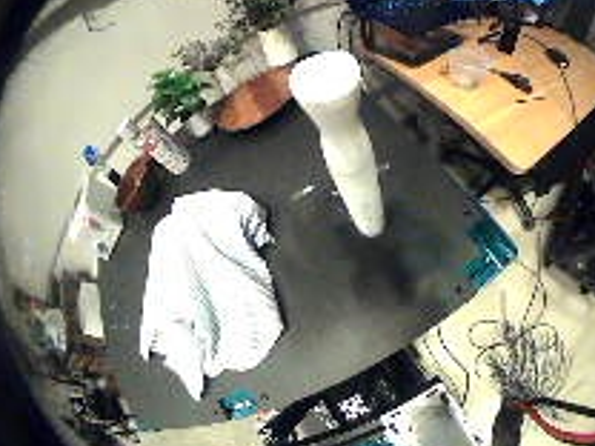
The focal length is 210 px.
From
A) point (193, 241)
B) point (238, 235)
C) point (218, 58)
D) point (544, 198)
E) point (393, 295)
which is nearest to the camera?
point (393, 295)

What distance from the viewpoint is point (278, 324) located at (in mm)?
333

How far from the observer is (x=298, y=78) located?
13.9 centimetres

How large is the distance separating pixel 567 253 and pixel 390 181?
978 mm

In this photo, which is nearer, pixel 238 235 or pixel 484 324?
pixel 238 235

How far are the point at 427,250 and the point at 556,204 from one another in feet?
4.328

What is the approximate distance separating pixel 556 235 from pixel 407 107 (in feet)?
3.958

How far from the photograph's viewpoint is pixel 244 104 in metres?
0.588

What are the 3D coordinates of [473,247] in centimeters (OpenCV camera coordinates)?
(26.5, 4.4, 25.6)

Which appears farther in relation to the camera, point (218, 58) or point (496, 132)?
point (218, 58)

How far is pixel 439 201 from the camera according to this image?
30.6cm

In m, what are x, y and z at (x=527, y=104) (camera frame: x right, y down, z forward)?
(0.557, -0.311, 0.278)

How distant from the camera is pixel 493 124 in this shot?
30.7cm

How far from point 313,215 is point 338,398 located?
52.5 cm

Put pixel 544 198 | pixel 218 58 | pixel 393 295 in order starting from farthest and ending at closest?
pixel 544 198, pixel 218 58, pixel 393 295

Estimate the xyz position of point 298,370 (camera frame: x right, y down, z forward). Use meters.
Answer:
(-0.014, 0.229, 0.310)

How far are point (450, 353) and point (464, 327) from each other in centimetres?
14.5

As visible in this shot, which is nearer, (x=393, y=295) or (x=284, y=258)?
(x=393, y=295)

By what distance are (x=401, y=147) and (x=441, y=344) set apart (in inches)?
37.86

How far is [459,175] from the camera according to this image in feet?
3.229

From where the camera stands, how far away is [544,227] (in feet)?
2.136

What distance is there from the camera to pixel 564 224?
487mm

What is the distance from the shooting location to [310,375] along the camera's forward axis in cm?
29.9
